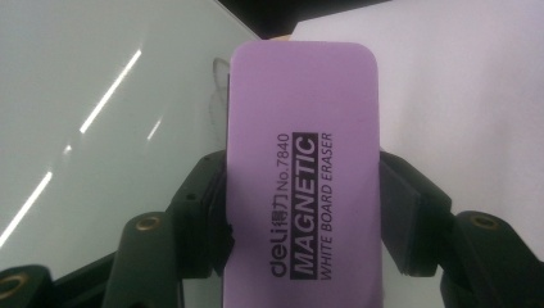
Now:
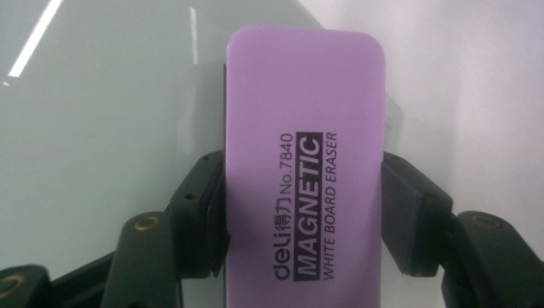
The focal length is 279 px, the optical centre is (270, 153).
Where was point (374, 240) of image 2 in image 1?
moved
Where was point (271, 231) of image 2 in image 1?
moved
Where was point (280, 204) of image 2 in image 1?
moved
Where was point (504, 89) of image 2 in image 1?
out of view
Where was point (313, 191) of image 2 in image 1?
moved
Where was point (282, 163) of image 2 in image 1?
moved
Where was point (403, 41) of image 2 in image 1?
[461, 155]
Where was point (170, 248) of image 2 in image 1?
on the gripper
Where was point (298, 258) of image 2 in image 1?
moved
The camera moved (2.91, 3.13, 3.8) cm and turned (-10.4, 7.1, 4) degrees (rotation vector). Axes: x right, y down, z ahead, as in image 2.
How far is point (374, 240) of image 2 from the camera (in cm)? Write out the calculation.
Match in image 1: it moved, so can't triangulate
Estimated depth: about 7.9 cm
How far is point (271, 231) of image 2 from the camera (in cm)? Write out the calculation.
Match in image 1: it moved, so can't triangulate
Estimated depth: about 7.7 cm
